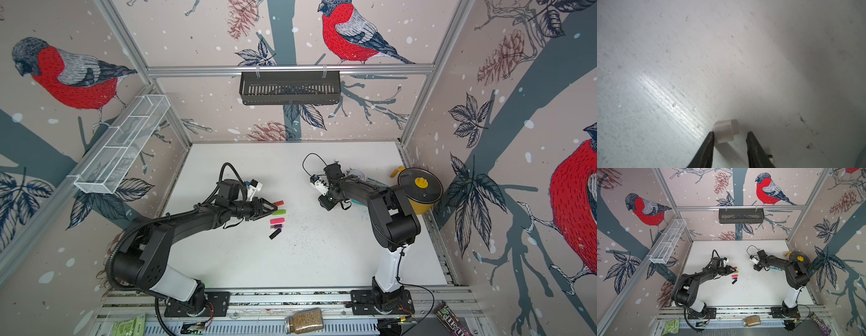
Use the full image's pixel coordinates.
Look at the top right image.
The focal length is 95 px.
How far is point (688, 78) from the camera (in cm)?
9.0
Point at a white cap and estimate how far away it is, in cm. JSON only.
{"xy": [725, 131], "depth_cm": 9.1}
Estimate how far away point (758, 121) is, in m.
0.095
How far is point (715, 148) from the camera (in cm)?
9.7
